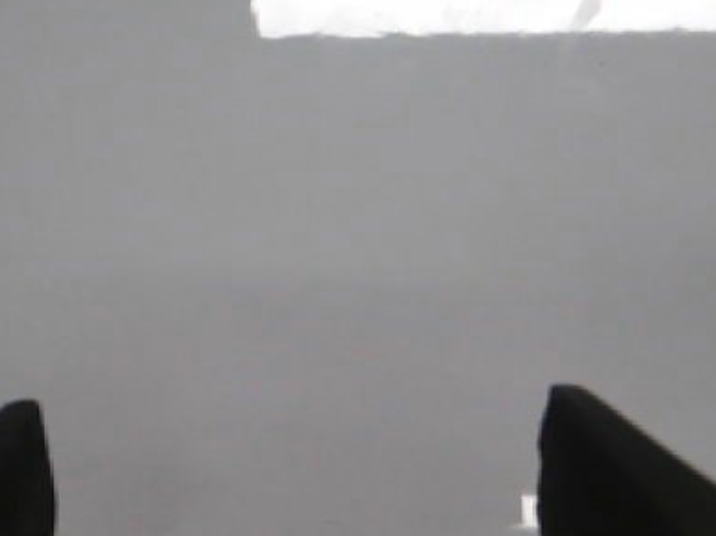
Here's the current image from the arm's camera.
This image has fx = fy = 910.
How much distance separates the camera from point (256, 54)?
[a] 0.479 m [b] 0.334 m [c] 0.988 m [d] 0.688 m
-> [b]
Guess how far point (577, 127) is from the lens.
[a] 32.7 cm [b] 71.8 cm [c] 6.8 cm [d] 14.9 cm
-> [a]
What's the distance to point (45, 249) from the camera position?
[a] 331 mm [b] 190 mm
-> [a]
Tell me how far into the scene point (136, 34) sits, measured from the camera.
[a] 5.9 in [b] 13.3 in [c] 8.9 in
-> [b]
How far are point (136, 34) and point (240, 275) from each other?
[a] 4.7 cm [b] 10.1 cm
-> [b]
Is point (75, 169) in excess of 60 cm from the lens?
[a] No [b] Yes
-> [a]
